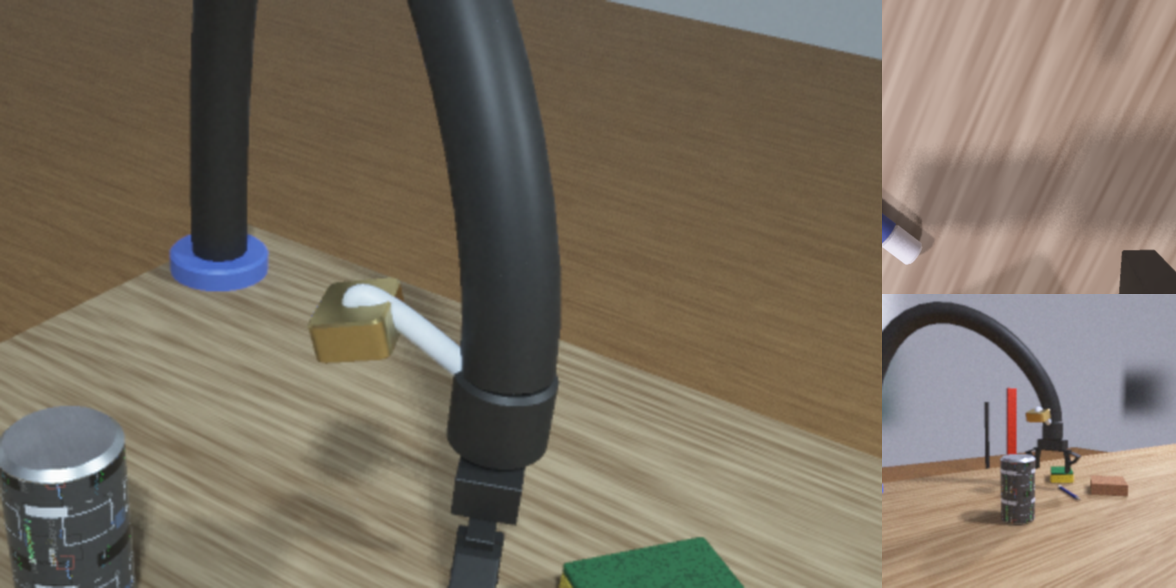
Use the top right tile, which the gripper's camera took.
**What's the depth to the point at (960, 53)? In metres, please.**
0.179

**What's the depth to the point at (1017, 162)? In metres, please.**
0.191

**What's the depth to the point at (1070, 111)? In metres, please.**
0.189

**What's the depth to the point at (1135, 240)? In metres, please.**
0.204

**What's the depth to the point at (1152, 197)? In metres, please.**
0.201

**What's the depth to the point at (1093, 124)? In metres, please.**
0.191

